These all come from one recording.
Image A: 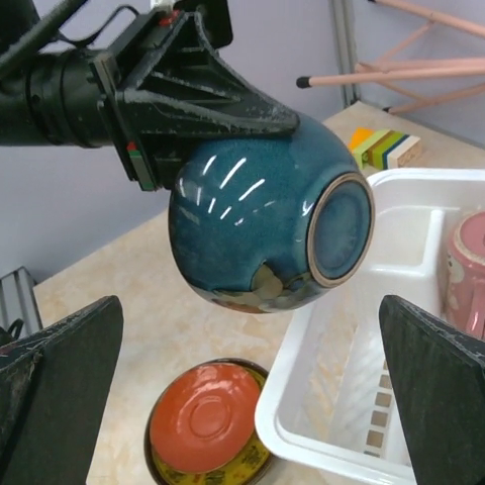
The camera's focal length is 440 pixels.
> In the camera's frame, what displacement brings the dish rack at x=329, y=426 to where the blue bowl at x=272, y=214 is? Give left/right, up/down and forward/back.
Left 5.9 cm, up 18.6 cm, back 21.2 cm
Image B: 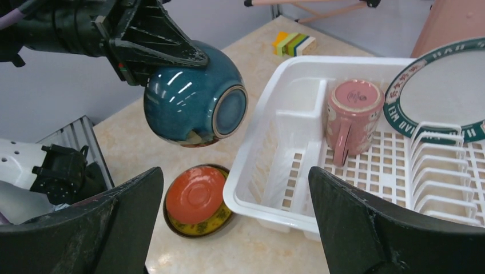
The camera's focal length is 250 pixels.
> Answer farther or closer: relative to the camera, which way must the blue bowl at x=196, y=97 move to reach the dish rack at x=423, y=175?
Farther
